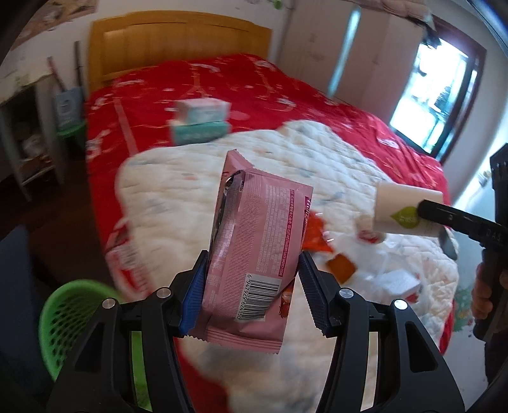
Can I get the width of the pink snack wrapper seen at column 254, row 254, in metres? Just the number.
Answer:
0.052
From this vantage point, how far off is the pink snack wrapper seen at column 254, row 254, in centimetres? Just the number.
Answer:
10.5
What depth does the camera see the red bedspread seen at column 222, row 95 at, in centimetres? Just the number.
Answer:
87.6
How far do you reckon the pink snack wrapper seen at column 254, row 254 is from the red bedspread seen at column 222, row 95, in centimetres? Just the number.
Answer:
98.0
